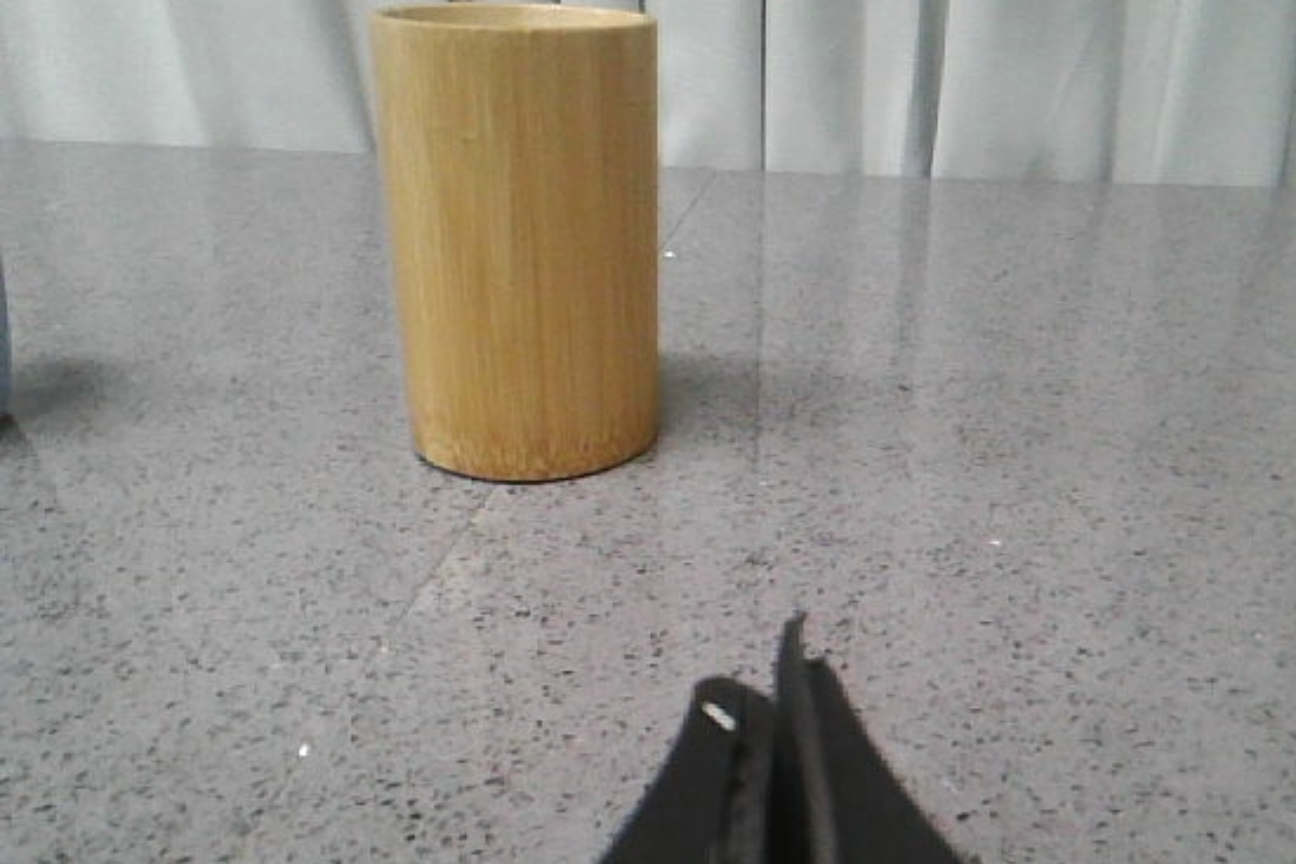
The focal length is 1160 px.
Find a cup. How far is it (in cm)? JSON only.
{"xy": [514, 107], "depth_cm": 30.5}
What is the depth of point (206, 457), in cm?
36.7
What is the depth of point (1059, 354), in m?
0.46
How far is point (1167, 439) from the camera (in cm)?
38.5
